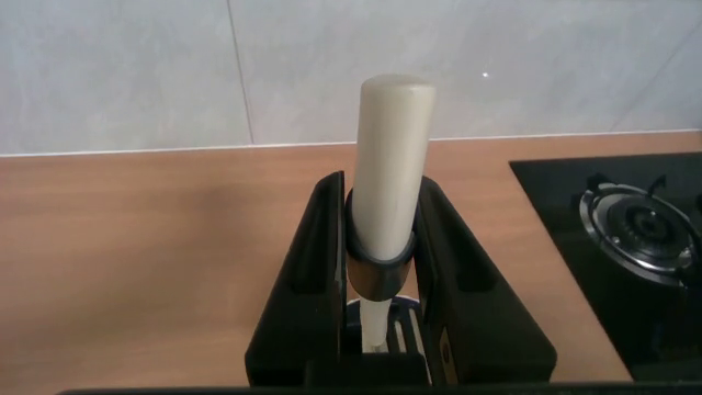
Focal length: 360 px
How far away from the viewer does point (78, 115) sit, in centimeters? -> That's 59.4 centimeters.
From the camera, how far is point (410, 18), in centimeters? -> It's roughly 53.2 centimeters from the lens.
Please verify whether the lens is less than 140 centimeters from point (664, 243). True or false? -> True.
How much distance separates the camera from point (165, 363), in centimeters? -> Roughly 44.4 centimeters from the viewpoint.
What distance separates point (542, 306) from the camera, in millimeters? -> Close to 497 millimeters.
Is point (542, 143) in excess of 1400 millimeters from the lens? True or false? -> False.
